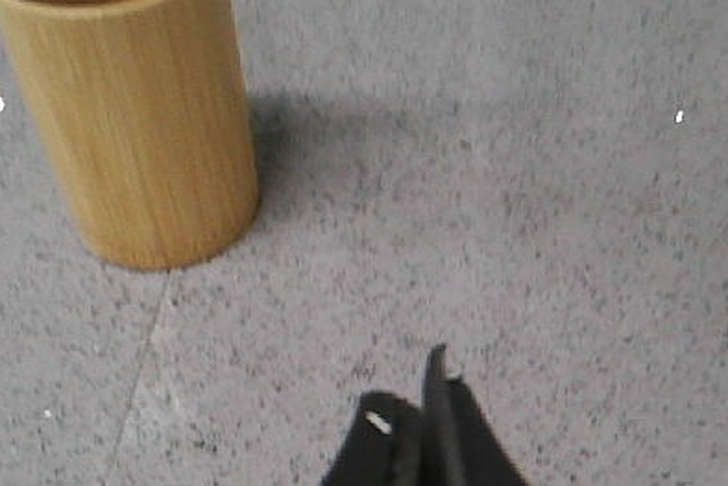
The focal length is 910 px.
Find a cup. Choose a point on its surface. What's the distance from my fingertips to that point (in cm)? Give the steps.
Where the fingertips would meet: at (424, 459), depth: about 11.7 cm
Cup: at (130, 69), depth: about 30.5 cm
Ahead = object depth - fingertip depth = 30.5 - 11.7 = 18.8 cm
Right of the fingertips: about -9.3 cm
Down from the fingertips: about -7.9 cm
Straight-line distance = sqrt(ahead^2 + right^2 + down^2) = sqrt(18.8^2 + (-9.3)^2 + (-7.9)^2) = 22.4 cm
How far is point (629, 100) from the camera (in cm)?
45.6
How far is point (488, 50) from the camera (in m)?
0.485
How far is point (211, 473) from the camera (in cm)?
32.0
